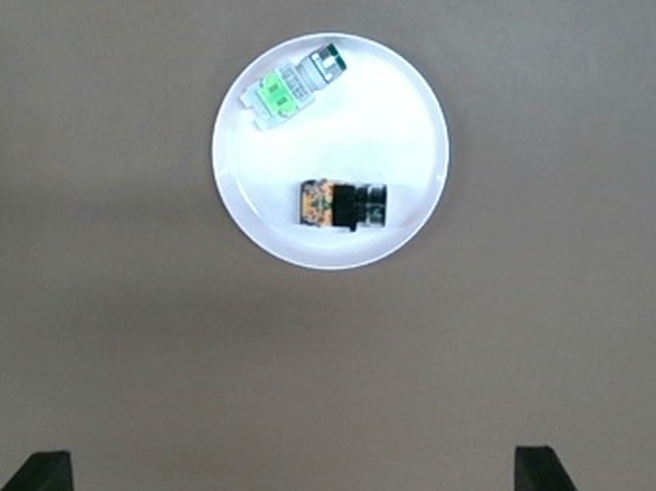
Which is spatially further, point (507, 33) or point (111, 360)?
point (111, 360)

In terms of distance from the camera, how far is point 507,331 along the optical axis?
2.031 ft

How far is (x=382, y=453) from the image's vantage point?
2.113 feet

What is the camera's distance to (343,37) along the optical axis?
0.564 m

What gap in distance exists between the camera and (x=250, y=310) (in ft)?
2.056

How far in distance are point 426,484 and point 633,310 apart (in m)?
0.226

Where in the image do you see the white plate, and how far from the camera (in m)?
(420, 173), 0.591 m

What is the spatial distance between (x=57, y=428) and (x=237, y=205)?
25.2 centimetres

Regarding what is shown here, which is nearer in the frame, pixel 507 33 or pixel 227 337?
pixel 507 33

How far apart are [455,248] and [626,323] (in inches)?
6.04

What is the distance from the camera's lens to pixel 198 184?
2.000ft

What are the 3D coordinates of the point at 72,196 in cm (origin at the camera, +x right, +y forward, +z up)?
(-20.9, 61.6, 4.1)

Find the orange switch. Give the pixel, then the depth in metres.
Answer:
(343, 205), 0.580 metres

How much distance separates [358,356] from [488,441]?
0.131m

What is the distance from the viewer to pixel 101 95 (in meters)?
0.600

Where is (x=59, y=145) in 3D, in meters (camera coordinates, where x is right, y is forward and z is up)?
(-0.219, 0.609, 0.082)

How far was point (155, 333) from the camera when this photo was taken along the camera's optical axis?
0.634 m

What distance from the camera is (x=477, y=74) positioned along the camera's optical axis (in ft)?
1.909
